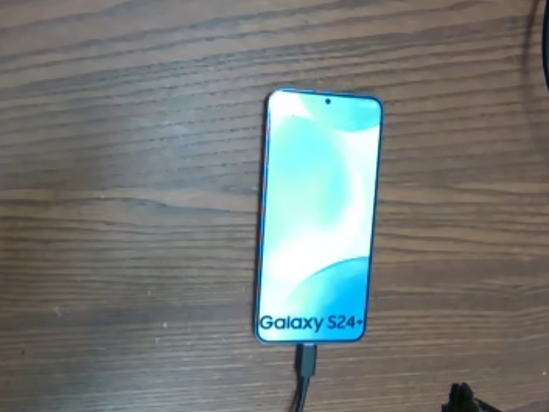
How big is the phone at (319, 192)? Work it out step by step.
Actual size: about 15.7 cm
Edge pixels: (310, 342), (326, 93)
Apparent size = sqrt((326 - 310)^2 + (342 - 93)^2) = 250 px
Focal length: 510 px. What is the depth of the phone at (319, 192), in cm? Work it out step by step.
Distance from the camera = focal length * actual size / apparent size = 510 * 15.7 / 250 = 32.0 cm
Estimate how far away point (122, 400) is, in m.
0.317
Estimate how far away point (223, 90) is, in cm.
30.5
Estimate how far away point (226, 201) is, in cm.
31.4
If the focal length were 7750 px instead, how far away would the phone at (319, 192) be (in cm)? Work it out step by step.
Distance from the camera = focal length * actual size / apparent size = 7750 * 15.7 / 250 = 486.7 cm
